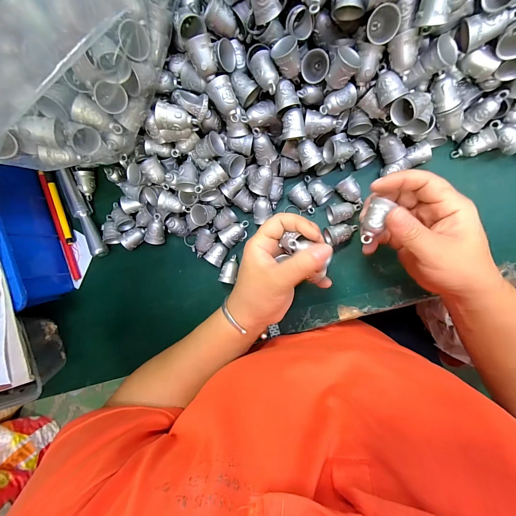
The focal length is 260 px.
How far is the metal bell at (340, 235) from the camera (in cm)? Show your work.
Edges: (324, 239), (357, 227)
Real span ≈ 4.1 cm
Apparent span = sqrt((357 - 324)^2 + (239 - 227)^2) = 35 px
Depth = focal length * real span / apparent span = 260 * 4.1 / 35 = 30.5 cm
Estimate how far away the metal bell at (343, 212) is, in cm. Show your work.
Edges: (326, 216), (360, 206)
Real span ≈ 4.1 cm
Apparent span = sqrt((360 - 326)^2 + (216 - 206)^2) = 35 px
Depth = focal length * real span / apparent span = 260 * 4.1 / 35 = 30.5 cm
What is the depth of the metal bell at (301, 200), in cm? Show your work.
Edges: (296, 184), (311, 214)
Real span ≈ 4.1 cm
Apparent span = sqrt((311 - 296)^2 + (214 - 184)^2) = 34 px
Depth = focal length * real span / apparent span = 260 * 4.1 / 34 = 31.4 cm
